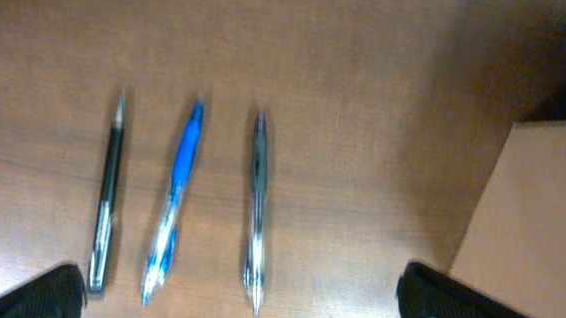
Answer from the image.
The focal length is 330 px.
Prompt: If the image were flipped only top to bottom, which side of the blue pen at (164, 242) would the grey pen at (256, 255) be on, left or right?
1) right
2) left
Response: 1)

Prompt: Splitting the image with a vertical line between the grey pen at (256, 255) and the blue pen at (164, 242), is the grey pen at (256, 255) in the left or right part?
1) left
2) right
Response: 2)

